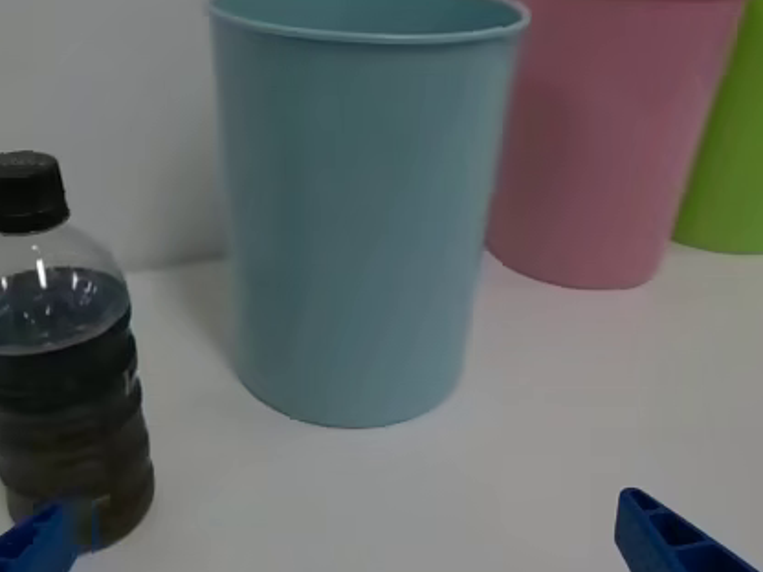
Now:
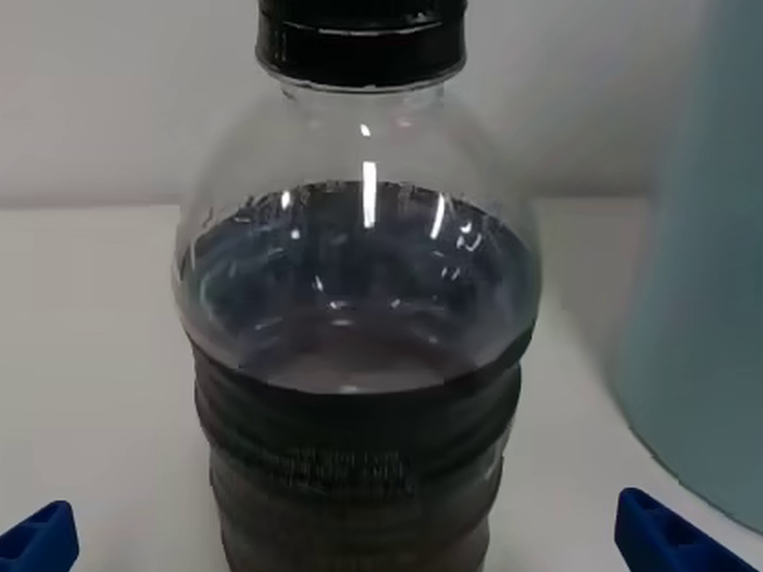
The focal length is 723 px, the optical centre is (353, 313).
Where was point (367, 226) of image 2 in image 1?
[43, 288]
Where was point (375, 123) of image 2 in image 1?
[38, 244]
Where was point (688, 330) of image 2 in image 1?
[251, 321]
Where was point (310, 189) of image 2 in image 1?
[14, 276]
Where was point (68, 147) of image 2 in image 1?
out of view
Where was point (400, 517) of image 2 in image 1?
[86, 416]
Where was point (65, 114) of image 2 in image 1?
out of view
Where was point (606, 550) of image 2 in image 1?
[232, 450]
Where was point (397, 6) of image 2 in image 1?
[35, 204]
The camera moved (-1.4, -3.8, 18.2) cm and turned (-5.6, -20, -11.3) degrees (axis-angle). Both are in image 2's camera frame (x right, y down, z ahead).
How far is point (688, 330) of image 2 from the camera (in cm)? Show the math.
In image 1: (251, 321)
Lens distortion: small
Corrected for the turn = (251, 321) rotated by (5.6, 20, 11.3) degrees = (513, 254)
Parallax in x = 513 - 688 = -175 px
Pixels from centre = 513 - 353 = 160 px
Depth = (focal length * move right - pixels from centre * move ahead) / parallax = (723 * (-1.4) - 160 * 18.2) / (-175) = (-1012.2 - 2912) / (-175) = -3924.2 / (-175) = 22.4 cm
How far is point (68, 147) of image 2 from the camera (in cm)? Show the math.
In image 1: out of view, so can't triangulate
Depth by eye: about 37.6 cm
